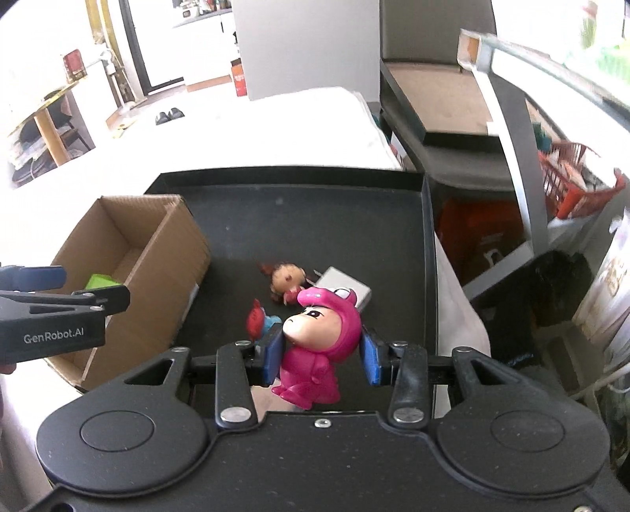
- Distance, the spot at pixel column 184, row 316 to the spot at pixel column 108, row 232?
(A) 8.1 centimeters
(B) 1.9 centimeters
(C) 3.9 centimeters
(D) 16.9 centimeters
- (D) 16.9 centimeters
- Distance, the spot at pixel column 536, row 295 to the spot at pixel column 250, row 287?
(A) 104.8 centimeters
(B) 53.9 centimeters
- (B) 53.9 centimeters
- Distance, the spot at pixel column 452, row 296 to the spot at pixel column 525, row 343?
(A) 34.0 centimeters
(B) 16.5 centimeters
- (A) 34.0 centimeters
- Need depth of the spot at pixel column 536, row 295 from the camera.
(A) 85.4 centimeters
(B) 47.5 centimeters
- (B) 47.5 centimeters
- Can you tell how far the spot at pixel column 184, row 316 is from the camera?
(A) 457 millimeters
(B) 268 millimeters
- (B) 268 millimeters
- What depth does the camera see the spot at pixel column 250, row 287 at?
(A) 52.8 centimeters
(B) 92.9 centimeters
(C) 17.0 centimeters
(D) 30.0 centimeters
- (D) 30.0 centimeters
